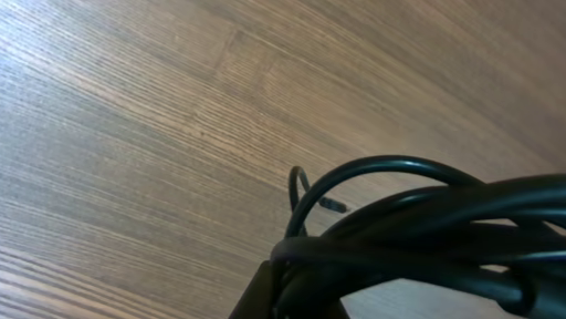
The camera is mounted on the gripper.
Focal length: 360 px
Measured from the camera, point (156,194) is 28 centimetres away.
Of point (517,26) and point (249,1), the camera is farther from point (517,26).
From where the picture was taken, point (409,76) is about 34 centimetres away.
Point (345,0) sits 31 centimetres from the camera.
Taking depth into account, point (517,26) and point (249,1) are 29 centimetres apart.
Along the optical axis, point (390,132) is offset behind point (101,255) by 6 centimetres.
